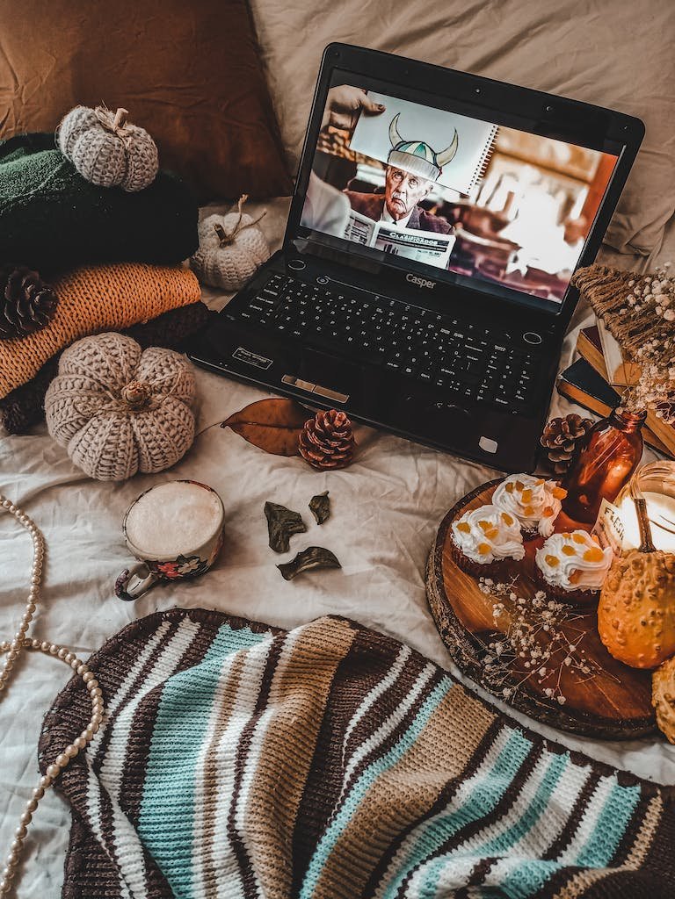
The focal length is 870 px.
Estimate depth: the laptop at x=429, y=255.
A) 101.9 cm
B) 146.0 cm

A)

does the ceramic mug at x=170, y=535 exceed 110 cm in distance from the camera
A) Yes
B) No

B)

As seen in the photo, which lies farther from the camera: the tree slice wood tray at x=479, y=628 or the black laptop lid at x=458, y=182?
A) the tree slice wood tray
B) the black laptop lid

B)

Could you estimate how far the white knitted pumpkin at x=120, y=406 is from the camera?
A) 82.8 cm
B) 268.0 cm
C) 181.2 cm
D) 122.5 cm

A)

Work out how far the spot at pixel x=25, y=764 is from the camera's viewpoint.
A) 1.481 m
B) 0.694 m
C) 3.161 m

B)

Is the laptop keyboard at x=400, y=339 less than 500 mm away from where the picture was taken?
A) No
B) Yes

A)

